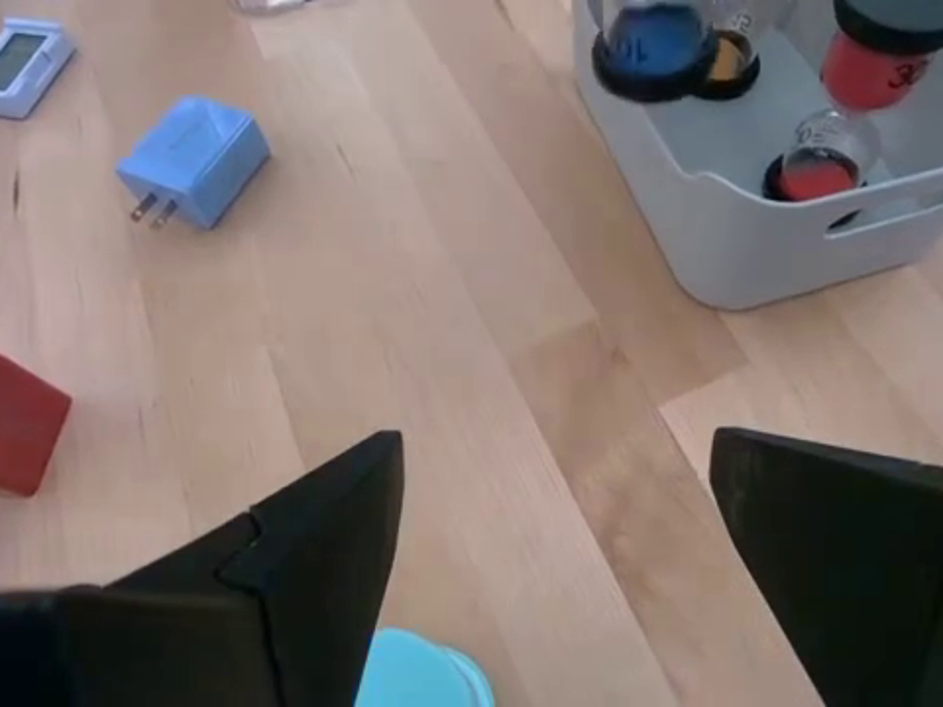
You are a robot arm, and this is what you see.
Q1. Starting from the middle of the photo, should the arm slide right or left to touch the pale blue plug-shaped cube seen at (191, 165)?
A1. Left.

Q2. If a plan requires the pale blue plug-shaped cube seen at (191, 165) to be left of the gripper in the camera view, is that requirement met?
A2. Yes.

